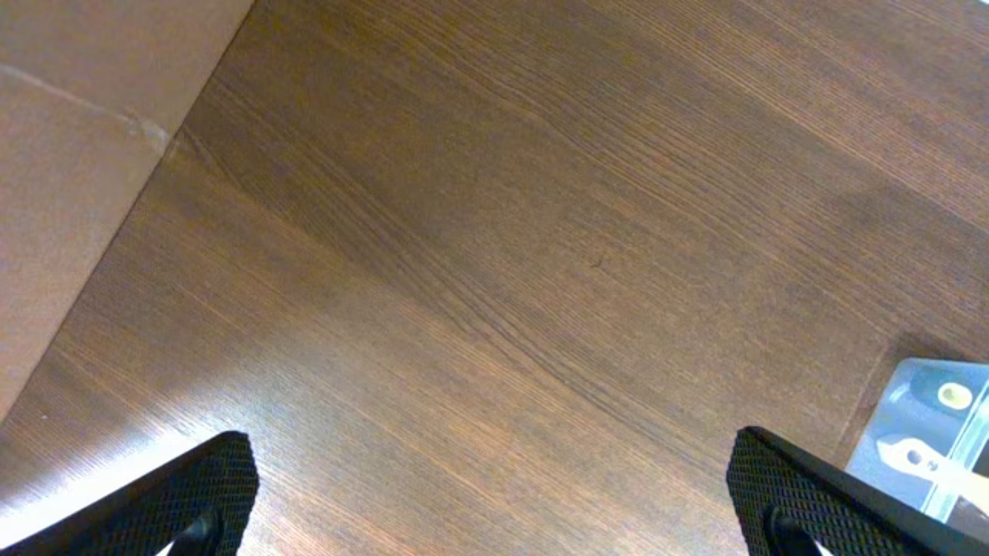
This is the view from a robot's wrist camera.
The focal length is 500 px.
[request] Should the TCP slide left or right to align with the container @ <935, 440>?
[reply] right
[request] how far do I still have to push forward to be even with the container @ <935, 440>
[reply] roughly 211 millimetres
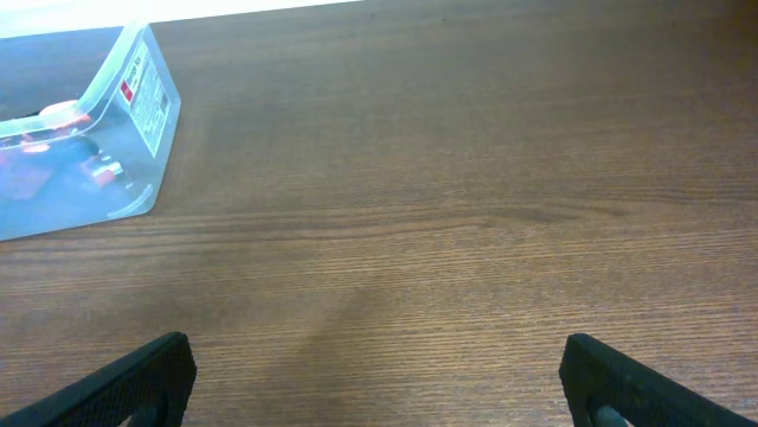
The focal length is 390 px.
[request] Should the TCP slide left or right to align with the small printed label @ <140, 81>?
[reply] left
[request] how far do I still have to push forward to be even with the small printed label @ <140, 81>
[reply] roughly 235 millimetres
